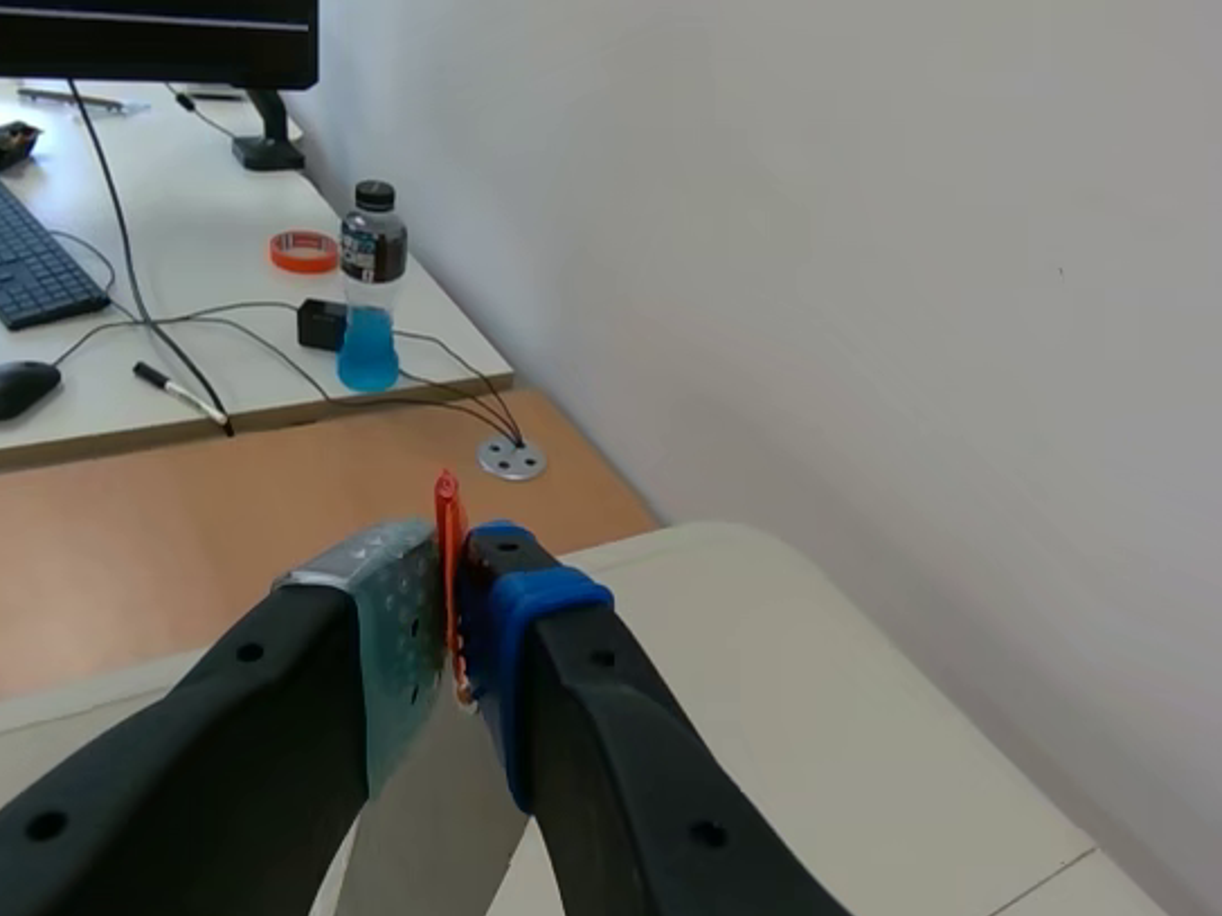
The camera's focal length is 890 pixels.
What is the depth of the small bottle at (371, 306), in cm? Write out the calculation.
Actual size: about 22.6 cm
Endpoints: (370, 390), (375, 181)
Apparent size = sqrt((375 - 370)^2 + (390 - 181)^2) = 209 px
Depth = focal length * actual size / apparent size = 890 * 22.6 / 209 = 96.2 cm
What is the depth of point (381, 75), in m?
1.254
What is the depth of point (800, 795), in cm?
42.2
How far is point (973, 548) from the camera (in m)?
0.608
